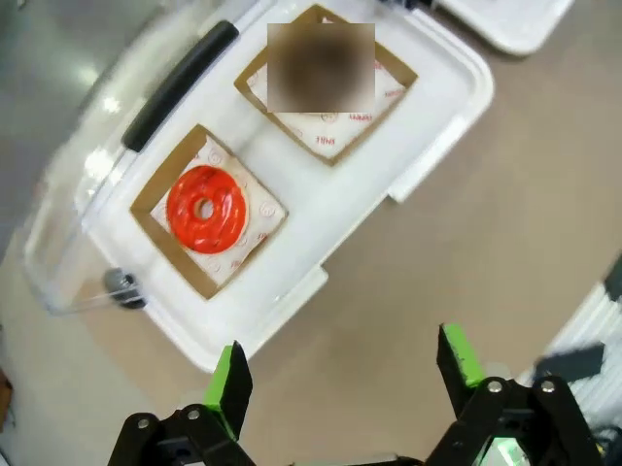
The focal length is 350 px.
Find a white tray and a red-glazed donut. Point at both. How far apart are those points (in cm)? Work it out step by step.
White tray: pixel (327, 199), depth ≈ 35.7 cm
Red-glazed donut: pixel (206, 183), depth ≈ 34.7 cm
Offset across the image ≈ 12.4 cm
Depth offset = 35.7 − 34.7 = 1.0 cm
Straight-line distance = √(offset across the image² + depth offset²) = √(12.4² + 1.0²) = 12.4 cm
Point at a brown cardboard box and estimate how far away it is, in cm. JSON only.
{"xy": [316, 14], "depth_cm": 32.9}
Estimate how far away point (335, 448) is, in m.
0.382
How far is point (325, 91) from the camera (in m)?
0.329
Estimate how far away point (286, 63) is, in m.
0.334
